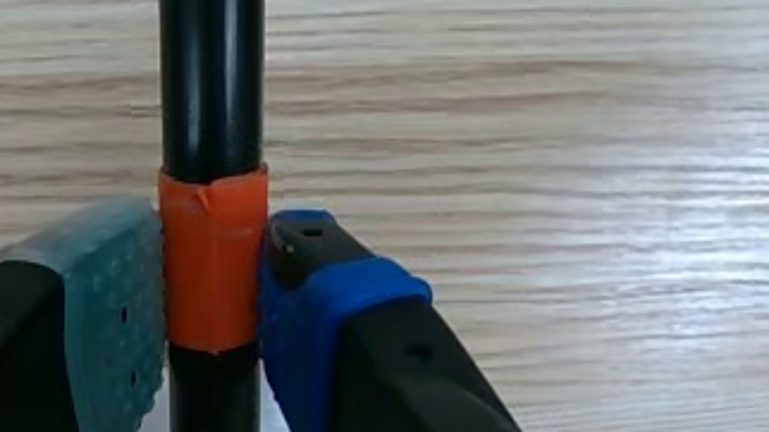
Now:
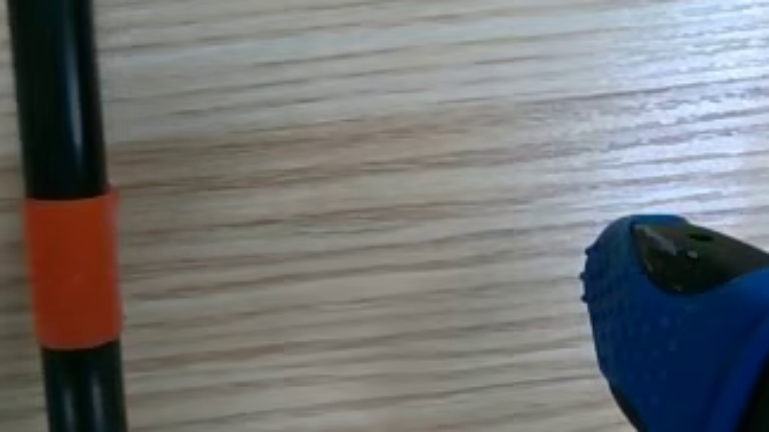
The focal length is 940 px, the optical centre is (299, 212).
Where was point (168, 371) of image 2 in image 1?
hidden
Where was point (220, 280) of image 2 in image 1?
hidden
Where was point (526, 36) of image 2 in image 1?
[486, 10]
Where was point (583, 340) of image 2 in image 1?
[532, 267]
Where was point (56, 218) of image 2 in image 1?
moved
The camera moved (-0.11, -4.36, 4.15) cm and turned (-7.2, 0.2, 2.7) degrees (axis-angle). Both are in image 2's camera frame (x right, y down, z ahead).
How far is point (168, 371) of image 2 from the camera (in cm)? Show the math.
Match in image 1: hidden, so can't triangulate
Depth ≈ 17.3 cm
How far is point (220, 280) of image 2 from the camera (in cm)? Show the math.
Match in image 1: hidden, so can't triangulate
Depth ≈ 16.9 cm
